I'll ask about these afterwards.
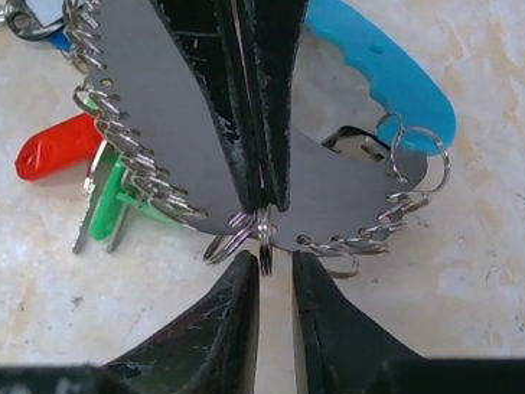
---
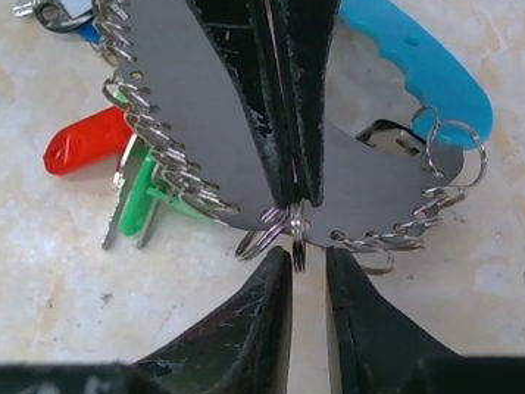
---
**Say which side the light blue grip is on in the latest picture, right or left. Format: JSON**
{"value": "right"}

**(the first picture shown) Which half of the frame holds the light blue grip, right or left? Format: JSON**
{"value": "right"}

